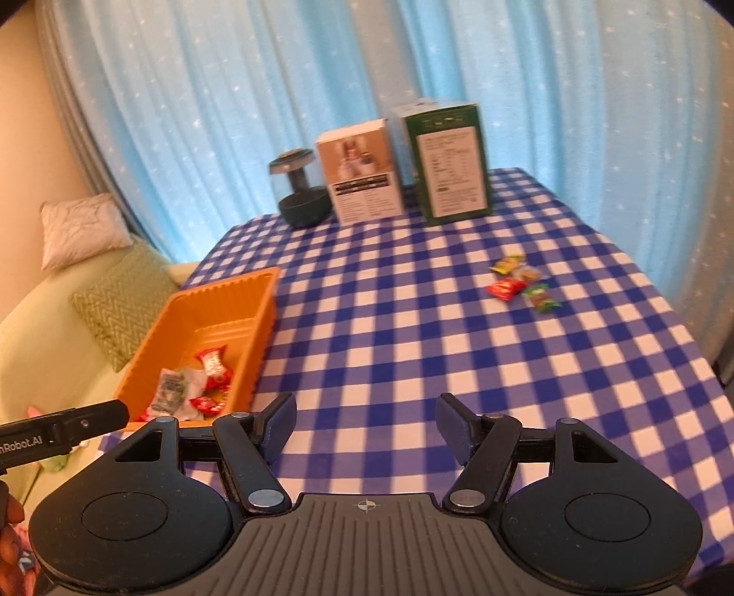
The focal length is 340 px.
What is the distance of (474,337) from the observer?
0.379m

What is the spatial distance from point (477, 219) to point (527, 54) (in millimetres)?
497

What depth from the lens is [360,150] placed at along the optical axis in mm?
588

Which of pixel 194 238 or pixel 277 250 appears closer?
pixel 277 250

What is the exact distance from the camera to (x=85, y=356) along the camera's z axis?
1039mm

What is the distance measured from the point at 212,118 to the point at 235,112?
10.1 centimetres

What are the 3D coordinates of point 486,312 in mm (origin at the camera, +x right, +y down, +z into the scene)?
(147, -6, 402)

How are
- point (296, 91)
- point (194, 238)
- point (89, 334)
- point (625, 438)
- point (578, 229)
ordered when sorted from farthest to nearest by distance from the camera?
1. point (194, 238)
2. point (89, 334)
3. point (296, 91)
4. point (578, 229)
5. point (625, 438)

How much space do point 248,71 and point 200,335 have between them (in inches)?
30.97

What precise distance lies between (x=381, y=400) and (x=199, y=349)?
317mm

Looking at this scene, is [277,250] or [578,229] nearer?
[578,229]

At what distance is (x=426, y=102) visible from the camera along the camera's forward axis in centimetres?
60.0

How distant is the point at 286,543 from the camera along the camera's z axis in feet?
0.149

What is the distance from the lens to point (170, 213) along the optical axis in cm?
126.5

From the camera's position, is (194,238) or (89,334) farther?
(194,238)

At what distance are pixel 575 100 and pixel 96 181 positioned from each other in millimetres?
1944

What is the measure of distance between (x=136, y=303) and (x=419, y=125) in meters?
1.194

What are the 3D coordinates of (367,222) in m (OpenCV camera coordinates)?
(0.002, -0.191, 0.671)

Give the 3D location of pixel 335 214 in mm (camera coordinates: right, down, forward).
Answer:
(-71, -234, 756)

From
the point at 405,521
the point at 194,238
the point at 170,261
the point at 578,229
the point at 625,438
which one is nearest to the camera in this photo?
the point at 405,521

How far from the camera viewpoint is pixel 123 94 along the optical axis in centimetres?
86.8

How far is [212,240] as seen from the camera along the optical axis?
1316mm

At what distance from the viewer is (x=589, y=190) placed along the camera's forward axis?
73.6cm
